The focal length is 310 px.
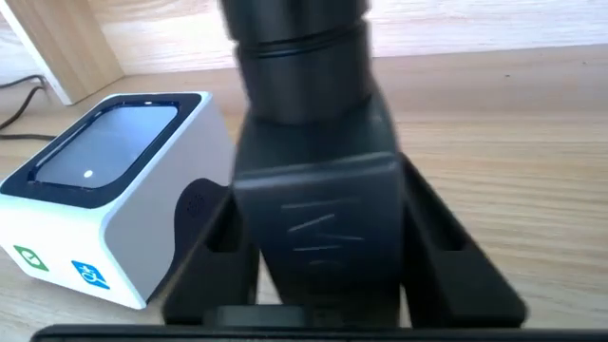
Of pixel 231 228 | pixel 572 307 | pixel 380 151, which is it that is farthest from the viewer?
pixel 572 307

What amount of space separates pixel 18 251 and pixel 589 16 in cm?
46.6

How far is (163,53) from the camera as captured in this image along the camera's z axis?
45.4 cm

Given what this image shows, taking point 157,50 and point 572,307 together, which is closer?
point 572,307

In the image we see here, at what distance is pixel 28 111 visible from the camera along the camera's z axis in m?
0.46

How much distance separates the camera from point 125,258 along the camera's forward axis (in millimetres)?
137

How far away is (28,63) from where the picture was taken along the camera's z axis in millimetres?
565

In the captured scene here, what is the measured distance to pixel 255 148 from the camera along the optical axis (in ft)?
0.22

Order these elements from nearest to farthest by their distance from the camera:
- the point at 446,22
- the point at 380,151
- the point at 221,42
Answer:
the point at 380,151
the point at 446,22
the point at 221,42

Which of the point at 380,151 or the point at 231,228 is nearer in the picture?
the point at 380,151

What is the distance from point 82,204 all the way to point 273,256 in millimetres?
110

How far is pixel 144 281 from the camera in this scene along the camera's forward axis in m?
0.15

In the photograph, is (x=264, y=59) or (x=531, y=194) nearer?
(x=264, y=59)

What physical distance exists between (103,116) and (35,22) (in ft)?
1.03

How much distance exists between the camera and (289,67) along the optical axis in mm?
63

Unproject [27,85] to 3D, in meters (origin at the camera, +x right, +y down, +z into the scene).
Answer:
(-0.510, -0.162, 0.580)

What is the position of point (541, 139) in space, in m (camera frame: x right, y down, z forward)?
(0.164, -0.023, 0.213)

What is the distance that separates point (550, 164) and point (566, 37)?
0.19m

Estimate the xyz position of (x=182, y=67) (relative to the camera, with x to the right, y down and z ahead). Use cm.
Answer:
(-17.5, -15.5, 46.1)

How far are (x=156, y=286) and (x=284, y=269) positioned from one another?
4.13 inches

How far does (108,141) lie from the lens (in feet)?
0.60

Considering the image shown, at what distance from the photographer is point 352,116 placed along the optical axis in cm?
7.1
